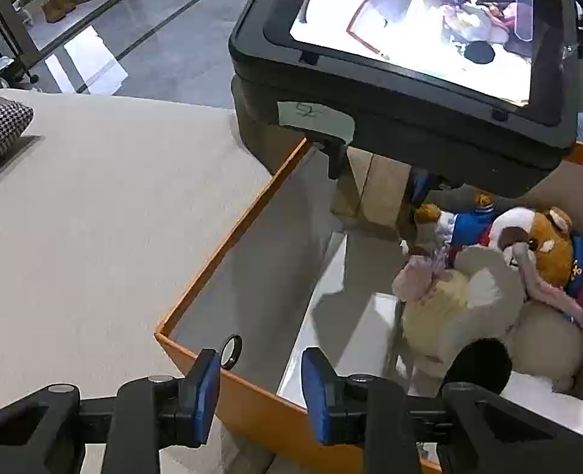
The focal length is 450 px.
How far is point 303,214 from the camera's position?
317mm

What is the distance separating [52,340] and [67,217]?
161 millimetres

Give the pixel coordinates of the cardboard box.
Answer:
(377,192)

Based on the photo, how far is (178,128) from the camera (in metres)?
0.53

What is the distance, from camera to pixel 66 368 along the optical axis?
346mm

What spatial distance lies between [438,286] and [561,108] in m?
0.18

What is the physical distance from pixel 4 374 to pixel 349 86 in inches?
16.15

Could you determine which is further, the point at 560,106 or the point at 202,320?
the point at 202,320

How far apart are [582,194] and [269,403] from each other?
10.32 inches

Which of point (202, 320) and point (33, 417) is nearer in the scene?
point (33, 417)

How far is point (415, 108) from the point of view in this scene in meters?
0.11

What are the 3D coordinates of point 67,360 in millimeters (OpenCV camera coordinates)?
(-196, 108, 351)

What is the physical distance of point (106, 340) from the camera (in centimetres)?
35.7

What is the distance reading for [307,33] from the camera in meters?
0.12

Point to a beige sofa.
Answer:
(48, 223)

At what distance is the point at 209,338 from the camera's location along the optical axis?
0.846ft

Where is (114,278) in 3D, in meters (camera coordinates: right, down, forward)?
(-0.165, 0.038, 0.399)

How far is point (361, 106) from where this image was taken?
123mm
